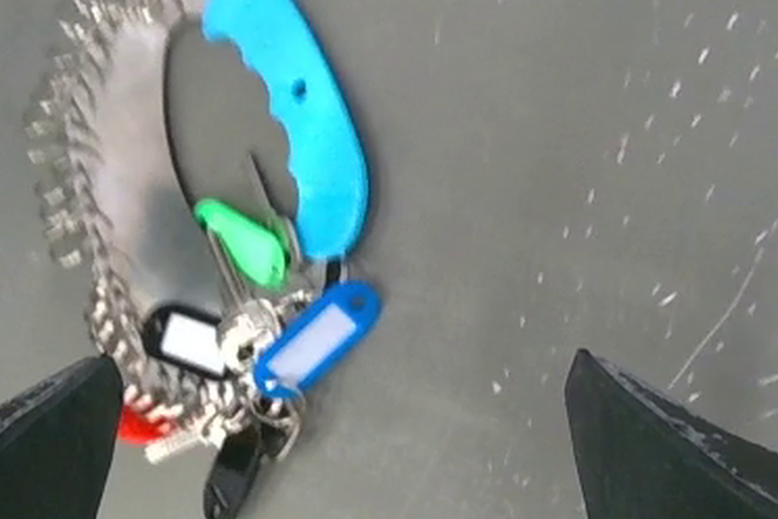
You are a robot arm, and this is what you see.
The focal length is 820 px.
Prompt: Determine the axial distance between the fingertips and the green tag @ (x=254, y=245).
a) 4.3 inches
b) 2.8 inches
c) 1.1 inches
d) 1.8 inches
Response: a)

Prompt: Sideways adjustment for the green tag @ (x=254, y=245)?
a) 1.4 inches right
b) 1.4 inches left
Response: b)

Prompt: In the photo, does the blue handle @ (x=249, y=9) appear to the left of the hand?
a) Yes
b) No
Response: a)

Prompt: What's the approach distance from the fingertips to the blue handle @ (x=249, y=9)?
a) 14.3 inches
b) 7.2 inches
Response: b)

